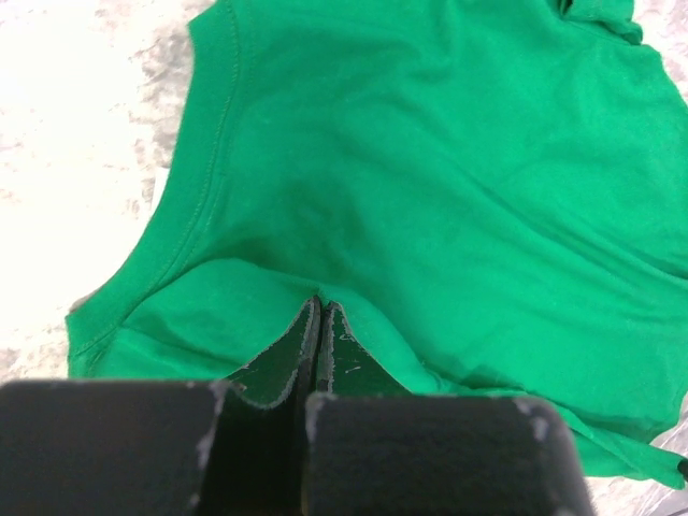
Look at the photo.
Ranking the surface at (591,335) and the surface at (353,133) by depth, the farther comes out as the surface at (591,335).
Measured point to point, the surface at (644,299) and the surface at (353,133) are 33.1 cm apart.
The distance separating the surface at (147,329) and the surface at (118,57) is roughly 13.4 cm.
